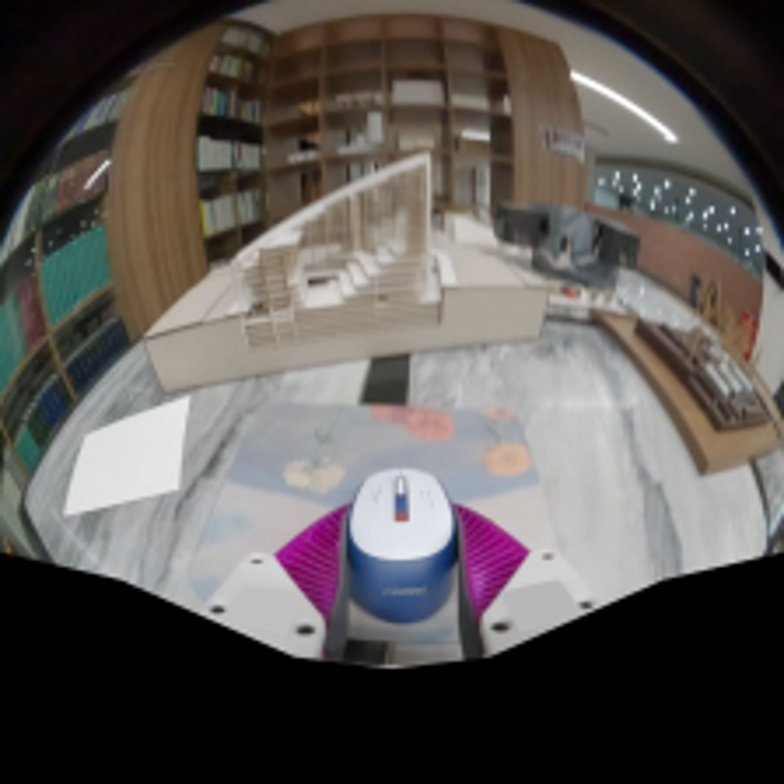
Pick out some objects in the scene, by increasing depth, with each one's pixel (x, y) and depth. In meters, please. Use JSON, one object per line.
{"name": "floral desk mat", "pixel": [292, 467], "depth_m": 0.241}
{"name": "white architectural model", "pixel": [358, 257], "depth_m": 0.378}

